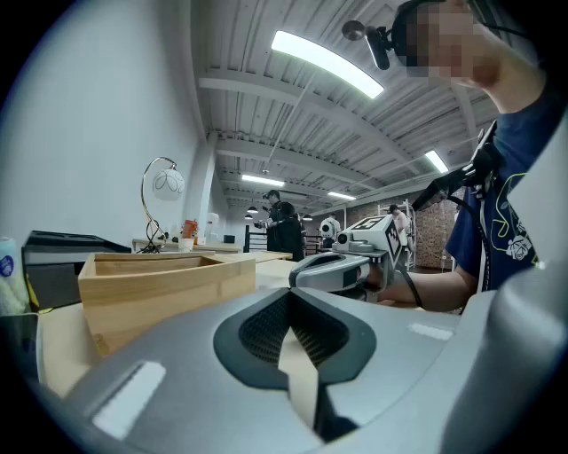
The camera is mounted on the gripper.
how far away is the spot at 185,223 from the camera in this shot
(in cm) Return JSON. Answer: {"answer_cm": 53}
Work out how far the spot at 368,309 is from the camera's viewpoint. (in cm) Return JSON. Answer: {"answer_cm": 7}
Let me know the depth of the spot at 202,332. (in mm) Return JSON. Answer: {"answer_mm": 49}
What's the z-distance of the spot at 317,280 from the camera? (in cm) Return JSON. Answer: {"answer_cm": 13}
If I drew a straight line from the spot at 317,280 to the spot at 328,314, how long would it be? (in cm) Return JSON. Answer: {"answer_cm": 7}
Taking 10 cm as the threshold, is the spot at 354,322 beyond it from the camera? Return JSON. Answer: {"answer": false}
